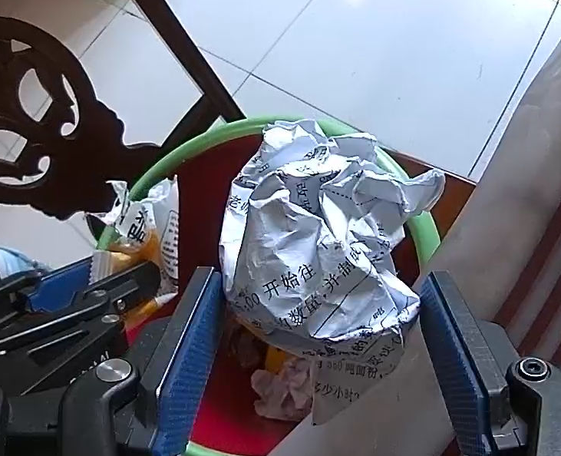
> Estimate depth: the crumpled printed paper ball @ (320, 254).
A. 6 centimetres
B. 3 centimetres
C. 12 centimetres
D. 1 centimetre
C
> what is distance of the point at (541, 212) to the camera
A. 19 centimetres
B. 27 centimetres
A
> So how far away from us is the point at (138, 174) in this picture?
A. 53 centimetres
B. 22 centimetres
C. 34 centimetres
A
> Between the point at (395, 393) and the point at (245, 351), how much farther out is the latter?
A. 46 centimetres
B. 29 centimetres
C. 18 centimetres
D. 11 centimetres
B
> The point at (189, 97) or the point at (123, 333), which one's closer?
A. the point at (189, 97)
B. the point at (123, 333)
B
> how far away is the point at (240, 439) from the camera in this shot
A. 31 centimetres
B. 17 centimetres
A
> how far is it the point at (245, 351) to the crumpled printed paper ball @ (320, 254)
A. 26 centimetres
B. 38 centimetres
B
